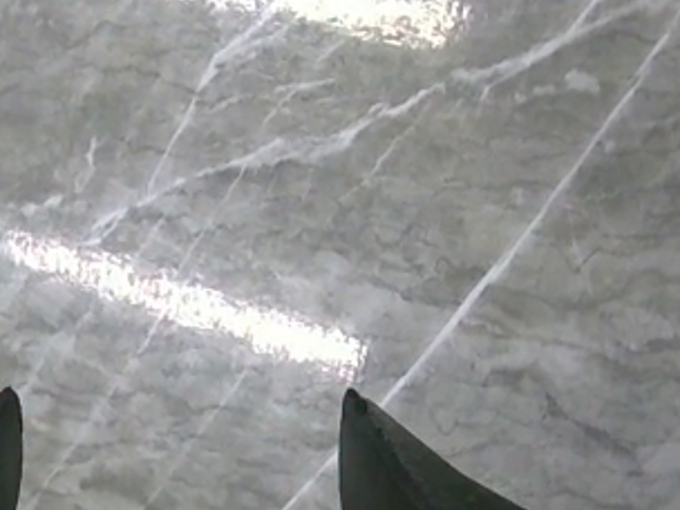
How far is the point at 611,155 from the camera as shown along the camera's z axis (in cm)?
25.0

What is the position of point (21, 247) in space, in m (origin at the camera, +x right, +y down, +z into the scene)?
(-0.116, -0.003, 0.308)

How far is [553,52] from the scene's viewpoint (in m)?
0.25

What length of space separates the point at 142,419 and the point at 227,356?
0.139ft

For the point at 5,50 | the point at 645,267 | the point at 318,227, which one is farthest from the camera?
the point at 5,50

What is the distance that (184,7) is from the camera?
277 millimetres

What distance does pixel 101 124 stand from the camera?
291mm

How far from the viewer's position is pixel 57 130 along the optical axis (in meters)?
0.30

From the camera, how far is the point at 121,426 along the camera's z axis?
0.31 meters

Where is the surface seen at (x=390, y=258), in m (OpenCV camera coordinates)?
(0.014, 0.001, 0.271)

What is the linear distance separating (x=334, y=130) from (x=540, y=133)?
5.9 centimetres

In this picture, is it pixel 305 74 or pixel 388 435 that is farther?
pixel 305 74

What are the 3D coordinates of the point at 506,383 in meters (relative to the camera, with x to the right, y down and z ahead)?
(0.048, 0.038, 0.267)

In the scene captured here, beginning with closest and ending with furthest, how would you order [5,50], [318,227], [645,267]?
[645,267] < [318,227] < [5,50]

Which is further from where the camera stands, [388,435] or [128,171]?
[128,171]

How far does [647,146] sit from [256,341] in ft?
0.42

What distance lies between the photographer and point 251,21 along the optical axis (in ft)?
0.89

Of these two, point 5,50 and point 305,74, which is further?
point 5,50

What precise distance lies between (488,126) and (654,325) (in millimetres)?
71

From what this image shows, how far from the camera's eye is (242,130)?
27.7 centimetres

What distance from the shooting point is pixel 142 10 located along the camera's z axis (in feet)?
0.92

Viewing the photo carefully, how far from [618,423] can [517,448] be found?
0.03m

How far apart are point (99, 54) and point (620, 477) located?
207 mm
